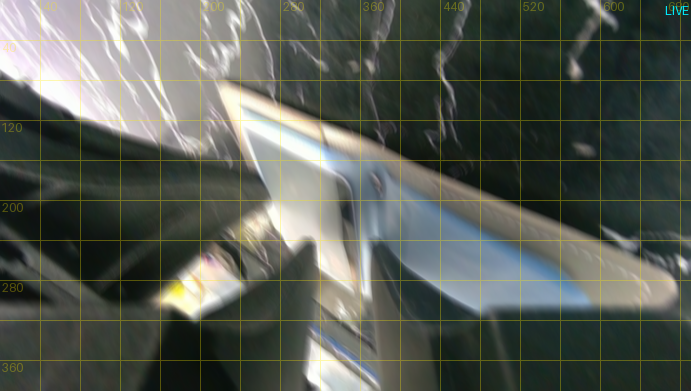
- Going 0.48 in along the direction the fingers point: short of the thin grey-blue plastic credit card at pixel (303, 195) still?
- Yes
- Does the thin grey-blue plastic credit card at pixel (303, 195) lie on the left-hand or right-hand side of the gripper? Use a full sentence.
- To center on the thin grey-blue plastic credit card at pixel (303, 195), the arm must translate left.
